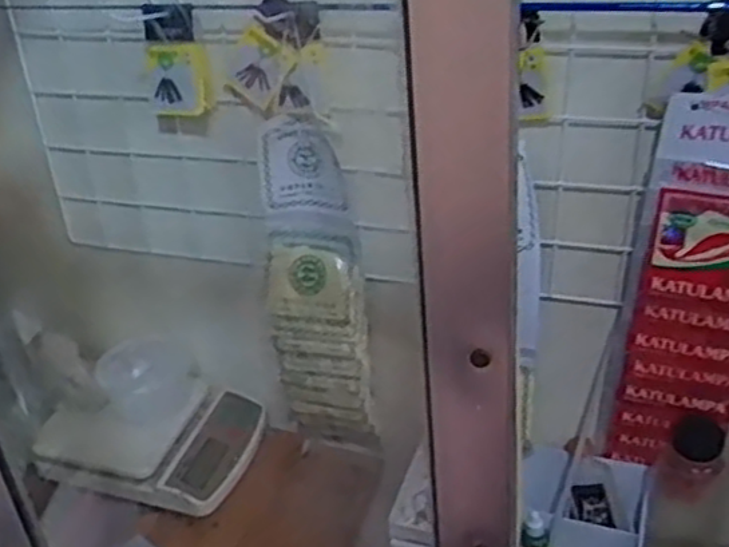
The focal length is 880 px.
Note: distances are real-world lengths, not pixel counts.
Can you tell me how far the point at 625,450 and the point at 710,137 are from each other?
0.337 metres

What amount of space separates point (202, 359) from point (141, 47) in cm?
34.7

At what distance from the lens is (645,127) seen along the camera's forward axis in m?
0.690

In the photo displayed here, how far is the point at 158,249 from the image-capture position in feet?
2.912

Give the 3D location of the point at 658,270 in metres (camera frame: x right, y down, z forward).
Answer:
(0.238, -0.002, 0.725)

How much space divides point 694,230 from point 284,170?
34.8 centimetres

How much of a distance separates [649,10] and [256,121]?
33.1 cm

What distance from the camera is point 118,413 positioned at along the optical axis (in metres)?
0.907

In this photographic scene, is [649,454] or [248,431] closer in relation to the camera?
[649,454]

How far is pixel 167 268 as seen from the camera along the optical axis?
899mm

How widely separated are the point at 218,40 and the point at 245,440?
406 millimetres

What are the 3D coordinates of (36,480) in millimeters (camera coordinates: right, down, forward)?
(-339, 214, 894)

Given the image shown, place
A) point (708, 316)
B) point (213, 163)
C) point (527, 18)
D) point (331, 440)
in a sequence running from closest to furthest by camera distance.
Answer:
1. point (527, 18)
2. point (708, 316)
3. point (213, 163)
4. point (331, 440)

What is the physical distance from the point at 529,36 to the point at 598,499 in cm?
46.0

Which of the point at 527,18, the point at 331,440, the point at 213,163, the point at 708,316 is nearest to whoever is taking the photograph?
the point at 527,18

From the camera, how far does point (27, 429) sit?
82.7cm

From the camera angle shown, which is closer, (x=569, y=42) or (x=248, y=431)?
(x=569, y=42)

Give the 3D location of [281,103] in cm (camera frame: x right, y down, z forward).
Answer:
(-7.1, -14.6, 75.0)

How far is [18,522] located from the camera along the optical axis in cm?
46.6

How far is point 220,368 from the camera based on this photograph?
95.0 centimetres

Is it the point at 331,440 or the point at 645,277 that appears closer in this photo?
the point at 645,277

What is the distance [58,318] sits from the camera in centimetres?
94.3

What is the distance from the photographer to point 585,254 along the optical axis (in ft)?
2.510
